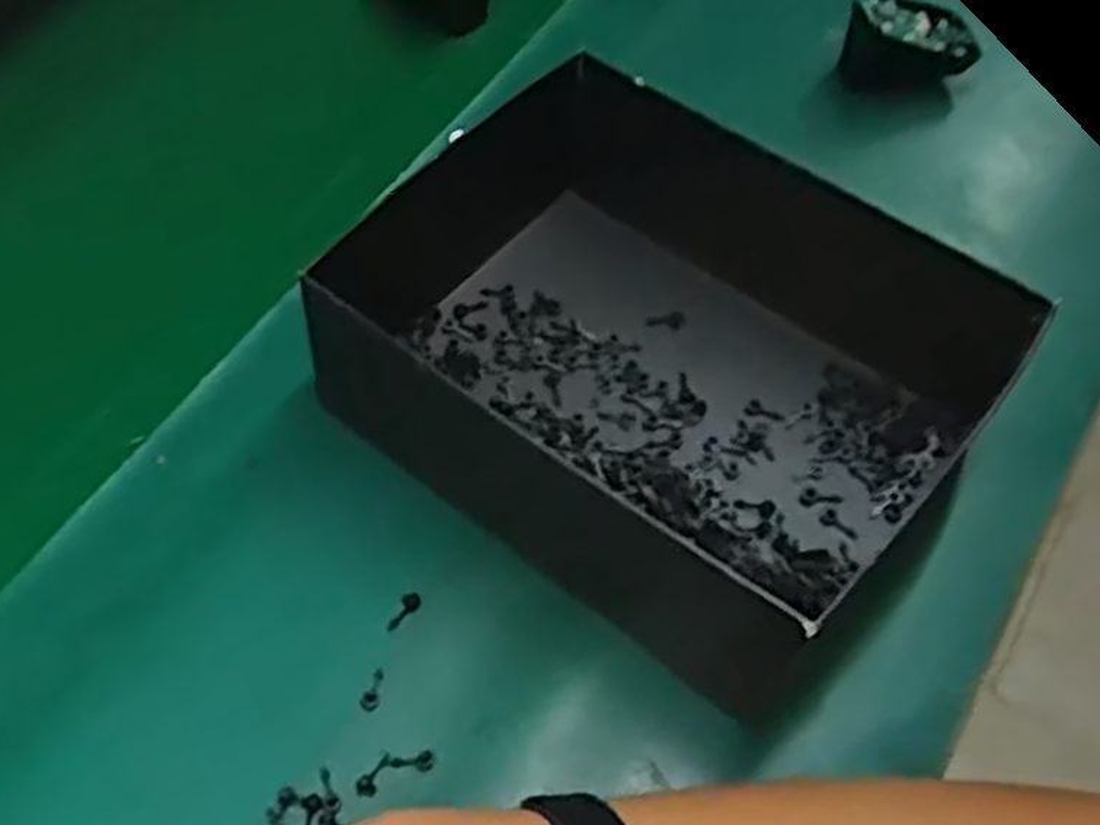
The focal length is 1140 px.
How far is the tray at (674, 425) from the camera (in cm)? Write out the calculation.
Opposite edges: (428, 160), (911, 524)
Actual size ≈ 25.3 cm
Size in pixels = sqrt((911 - 428)^2 + (524 - 160)^2) = 605 px
Distance = focal length * actual size / size in pixels = 1140 * 25.3 / 605 = 47.7 cm
